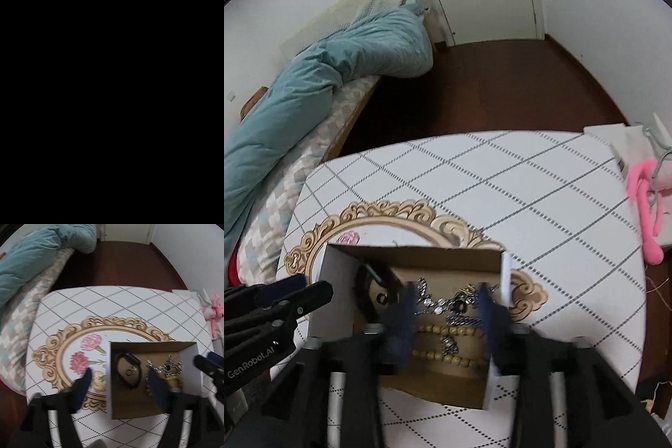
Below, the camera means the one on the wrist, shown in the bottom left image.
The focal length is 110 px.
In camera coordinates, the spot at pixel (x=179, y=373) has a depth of 0.198 m.
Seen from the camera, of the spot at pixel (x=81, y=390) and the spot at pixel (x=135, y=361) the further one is the spot at pixel (x=135, y=361).
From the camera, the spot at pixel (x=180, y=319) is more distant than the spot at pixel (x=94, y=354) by 0.038 m.
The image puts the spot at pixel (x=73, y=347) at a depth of 0.223 m.
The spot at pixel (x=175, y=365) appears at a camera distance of 0.207 m.
